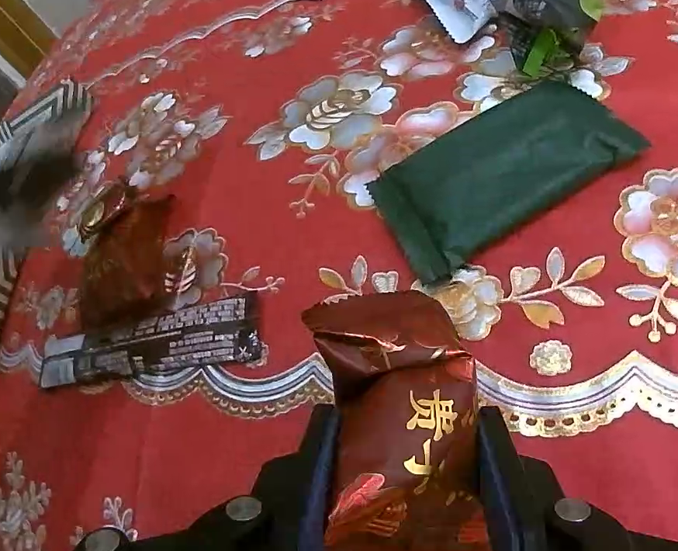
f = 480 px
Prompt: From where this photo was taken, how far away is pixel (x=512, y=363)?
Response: 13.3 centimetres.

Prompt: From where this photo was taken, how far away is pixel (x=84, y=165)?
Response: 30.7 centimetres.

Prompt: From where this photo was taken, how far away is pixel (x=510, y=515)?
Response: 7.3 centimetres.

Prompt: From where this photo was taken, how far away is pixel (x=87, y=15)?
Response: 57.4 centimetres.

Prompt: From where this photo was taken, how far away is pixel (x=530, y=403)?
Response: 12.6 centimetres.

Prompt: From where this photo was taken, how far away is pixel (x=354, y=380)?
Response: 11.6 centimetres.

